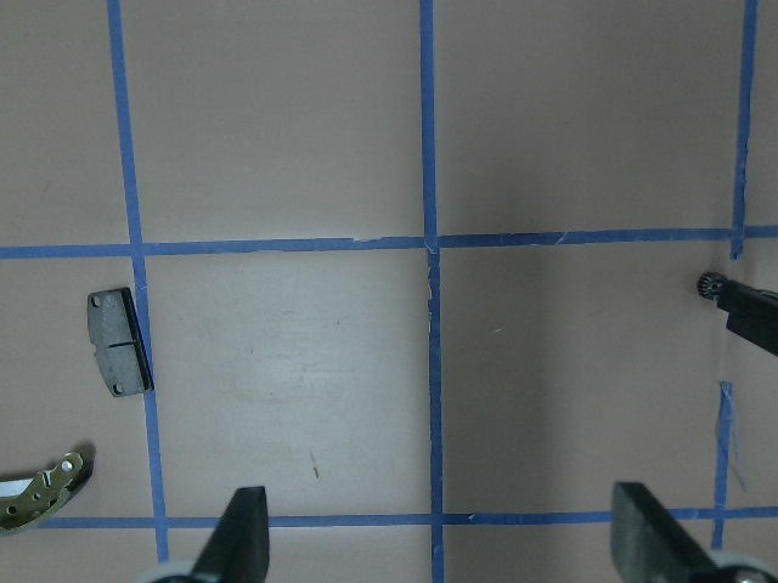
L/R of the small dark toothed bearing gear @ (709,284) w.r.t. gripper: right
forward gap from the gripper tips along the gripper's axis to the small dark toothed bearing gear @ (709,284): 29.4 cm
